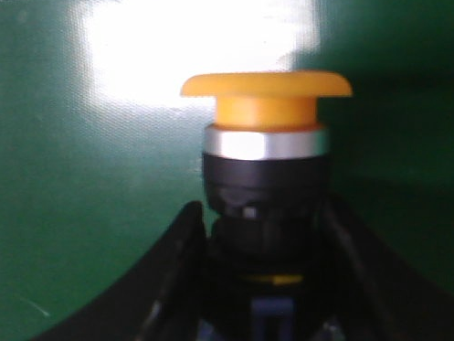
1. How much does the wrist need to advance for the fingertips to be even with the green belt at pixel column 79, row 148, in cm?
5.2 cm more.
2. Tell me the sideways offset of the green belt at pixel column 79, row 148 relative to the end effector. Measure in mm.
69 mm to the left.
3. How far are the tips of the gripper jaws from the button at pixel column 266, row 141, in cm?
I'd put it at 3.7 cm.
